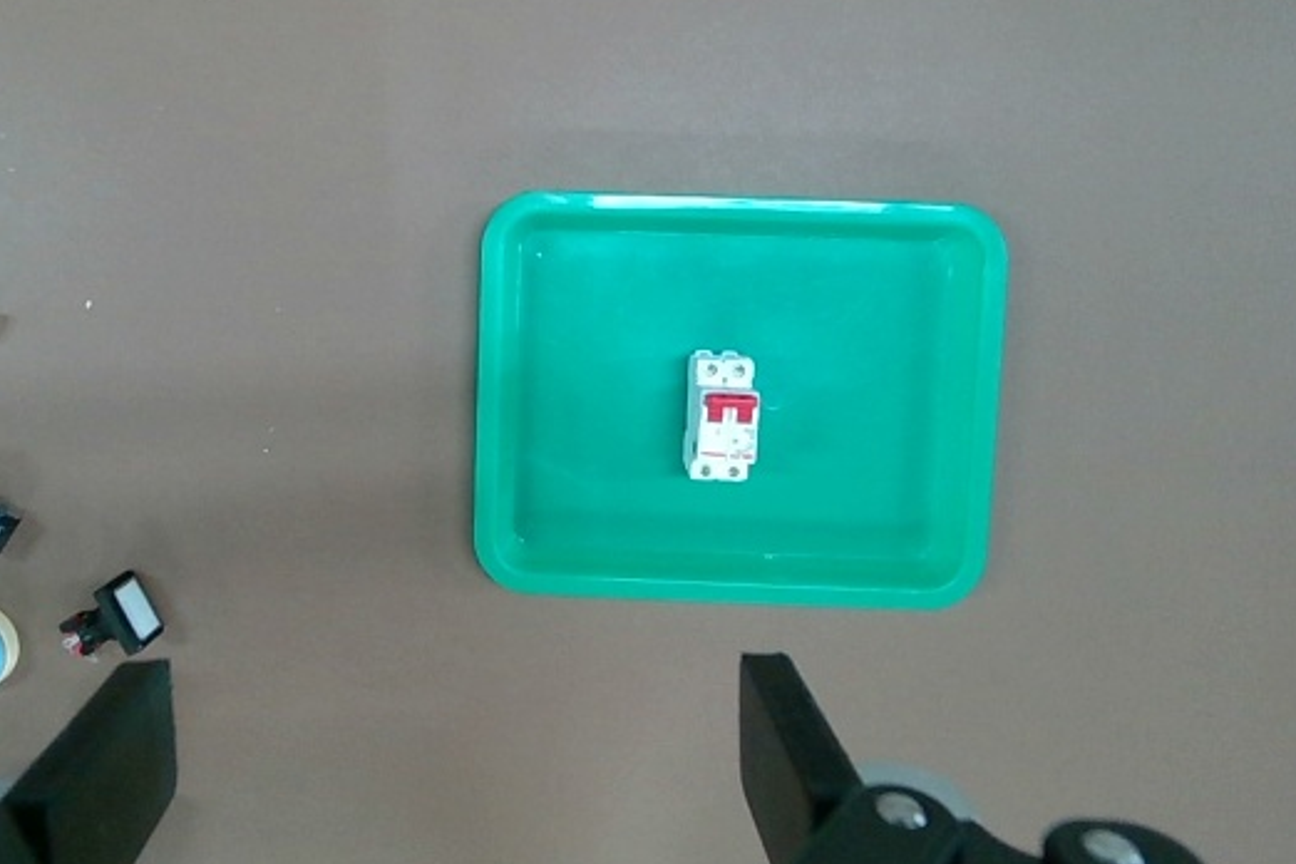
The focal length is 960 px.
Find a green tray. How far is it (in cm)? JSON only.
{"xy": [865, 309], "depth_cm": 63.3}
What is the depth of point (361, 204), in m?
0.644
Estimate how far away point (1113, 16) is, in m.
0.609
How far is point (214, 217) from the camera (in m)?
0.650
